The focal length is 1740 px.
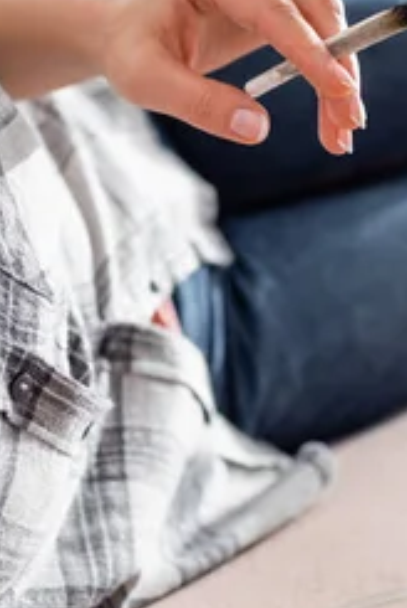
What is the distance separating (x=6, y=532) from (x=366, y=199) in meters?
0.60

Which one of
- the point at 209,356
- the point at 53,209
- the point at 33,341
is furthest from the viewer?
the point at 209,356

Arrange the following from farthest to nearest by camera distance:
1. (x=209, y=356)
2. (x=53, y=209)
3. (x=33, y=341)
(x=209, y=356) > (x=53, y=209) > (x=33, y=341)

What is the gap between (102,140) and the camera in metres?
1.08

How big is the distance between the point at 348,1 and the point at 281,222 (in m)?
0.17

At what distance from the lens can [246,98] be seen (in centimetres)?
81

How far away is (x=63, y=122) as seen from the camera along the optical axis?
40.6 inches

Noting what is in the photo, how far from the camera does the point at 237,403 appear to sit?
1.06 m

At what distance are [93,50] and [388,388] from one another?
298 mm

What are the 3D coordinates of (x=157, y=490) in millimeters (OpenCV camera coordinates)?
(-22, 90, 841)

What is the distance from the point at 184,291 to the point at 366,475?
165 mm

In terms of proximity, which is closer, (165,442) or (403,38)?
(165,442)

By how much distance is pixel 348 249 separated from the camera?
1.17 meters

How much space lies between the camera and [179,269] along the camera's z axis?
103cm

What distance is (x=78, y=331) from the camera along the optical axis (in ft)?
2.64

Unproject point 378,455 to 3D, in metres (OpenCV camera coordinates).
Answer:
(0.10, 0.09, 1.00)

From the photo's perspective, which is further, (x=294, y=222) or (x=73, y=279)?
(x=294, y=222)

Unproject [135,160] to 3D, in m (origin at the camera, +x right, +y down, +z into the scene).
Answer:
(-0.04, -0.09, 1.11)

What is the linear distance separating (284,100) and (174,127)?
3.1 inches

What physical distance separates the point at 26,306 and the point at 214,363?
0.32 m

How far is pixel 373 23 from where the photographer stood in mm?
678

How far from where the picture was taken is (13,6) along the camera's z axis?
1011 millimetres

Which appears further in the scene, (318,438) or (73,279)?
(318,438)
